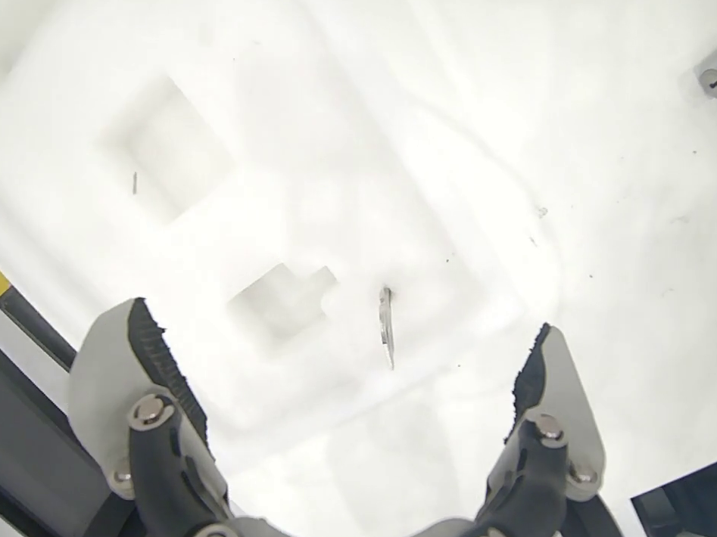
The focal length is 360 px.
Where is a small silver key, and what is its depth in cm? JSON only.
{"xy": [386, 325], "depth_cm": 17.0}
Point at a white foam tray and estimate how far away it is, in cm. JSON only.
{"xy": [83, 41], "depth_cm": 13.6}
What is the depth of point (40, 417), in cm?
55.5
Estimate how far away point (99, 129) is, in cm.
14.9
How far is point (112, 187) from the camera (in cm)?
15.7
